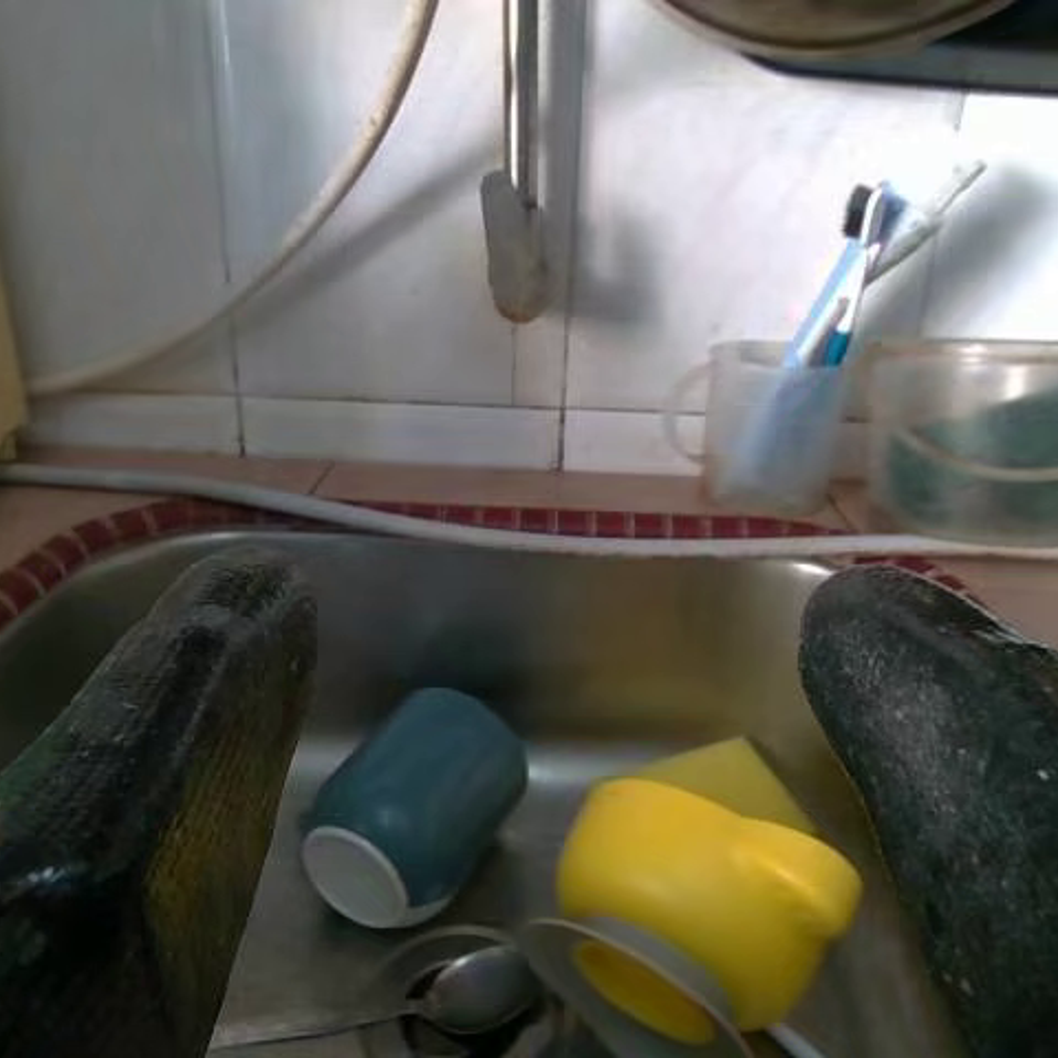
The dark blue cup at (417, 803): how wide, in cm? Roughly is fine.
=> That'd be about 8 cm.
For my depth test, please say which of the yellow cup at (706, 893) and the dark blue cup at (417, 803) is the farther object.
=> The dark blue cup.
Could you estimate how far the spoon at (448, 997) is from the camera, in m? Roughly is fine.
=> It's roughly 0.37 m from the lens.
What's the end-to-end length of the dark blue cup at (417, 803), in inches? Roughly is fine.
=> I'd put the dark blue cup at (417, 803) at 4 in.
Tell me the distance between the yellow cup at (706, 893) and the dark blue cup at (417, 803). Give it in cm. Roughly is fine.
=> About 13 cm, straight-line.
